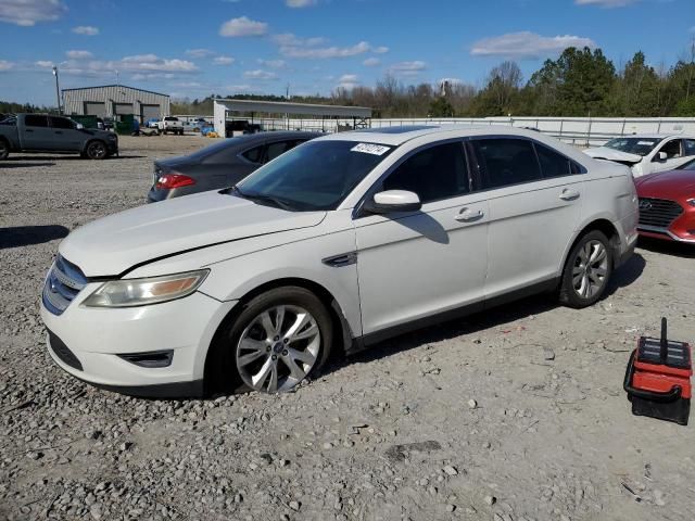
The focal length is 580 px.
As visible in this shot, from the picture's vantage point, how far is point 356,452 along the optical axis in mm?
3094

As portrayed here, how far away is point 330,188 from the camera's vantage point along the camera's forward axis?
4078 mm

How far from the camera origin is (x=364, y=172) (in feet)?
13.3

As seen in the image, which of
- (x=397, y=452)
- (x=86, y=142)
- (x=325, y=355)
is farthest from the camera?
(x=86, y=142)

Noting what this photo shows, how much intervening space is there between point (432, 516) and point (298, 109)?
55.8 meters

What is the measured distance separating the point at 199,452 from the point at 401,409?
3.99 feet

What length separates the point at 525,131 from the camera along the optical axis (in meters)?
5.00

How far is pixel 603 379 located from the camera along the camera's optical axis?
3.99 metres

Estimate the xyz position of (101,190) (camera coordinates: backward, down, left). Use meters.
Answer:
(-13.49, -1.64, 5.75)

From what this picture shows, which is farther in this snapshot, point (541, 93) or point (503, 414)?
point (541, 93)

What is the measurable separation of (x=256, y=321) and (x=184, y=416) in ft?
2.29

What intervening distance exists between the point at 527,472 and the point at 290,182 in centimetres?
261

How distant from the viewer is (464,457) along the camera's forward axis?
305 cm

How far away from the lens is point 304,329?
368cm

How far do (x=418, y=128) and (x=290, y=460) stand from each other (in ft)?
9.33

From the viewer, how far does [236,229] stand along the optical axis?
3.51 meters

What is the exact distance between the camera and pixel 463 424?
11.1 feet

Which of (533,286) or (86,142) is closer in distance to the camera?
(533,286)

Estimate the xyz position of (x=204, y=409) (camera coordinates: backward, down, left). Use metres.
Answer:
(-3.47, 0.90, 0.86)

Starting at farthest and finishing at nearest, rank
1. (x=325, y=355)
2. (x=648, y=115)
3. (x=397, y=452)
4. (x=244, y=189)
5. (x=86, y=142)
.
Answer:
1. (x=648, y=115)
2. (x=86, y=142)
3. (x=244, y=189)
4. (x=325, y=355)
5. (x=397, y=452)

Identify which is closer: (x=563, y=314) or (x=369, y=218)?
(x=369, y=218)

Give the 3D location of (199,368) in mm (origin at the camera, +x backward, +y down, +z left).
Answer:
(-3322, 622, 853)

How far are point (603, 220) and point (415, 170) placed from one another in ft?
7.22
